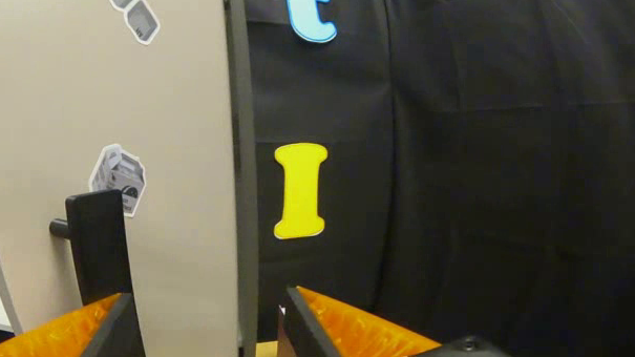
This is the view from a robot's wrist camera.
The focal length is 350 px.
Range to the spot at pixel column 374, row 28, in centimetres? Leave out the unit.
104.2
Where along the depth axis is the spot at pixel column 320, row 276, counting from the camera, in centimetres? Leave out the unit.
105.7
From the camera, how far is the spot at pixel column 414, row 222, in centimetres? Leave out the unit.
102.3
